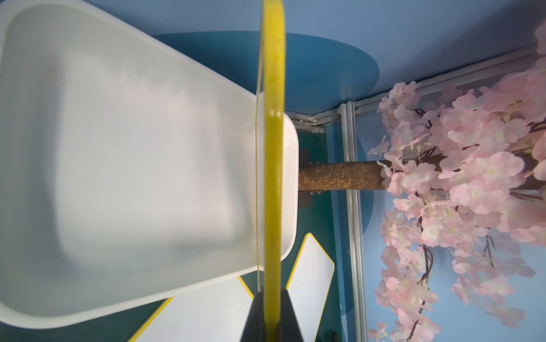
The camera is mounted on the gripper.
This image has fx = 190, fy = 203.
Give me the range from the camera to the white storage box at (118, 148).
[A] 5 inches
[B] 9 inches
Answer: B
From the viewpoint of this shot, is the whiteboard at (273, 148) under 0.87 inches away?
[A] Yes
[B] No
Answer: B
farther from camera: the spot at (207, 40) or the spot at (318, 175)?
[A] the spot at (318, 175)
[B] the spot at (207, 40)
Answer: A
Identify the one closer to the camera: the spot at (469, 323) or the spot at (225, 124).
[A] the spot at (469, 323)
[B] the spot at (225, 124)
Answer: B
Which is closer: the spot at (451, 156), the spot at (386, 74)?
[A] the spot at (451, 156)
[B] the spot at (386, 74)
Answer: A
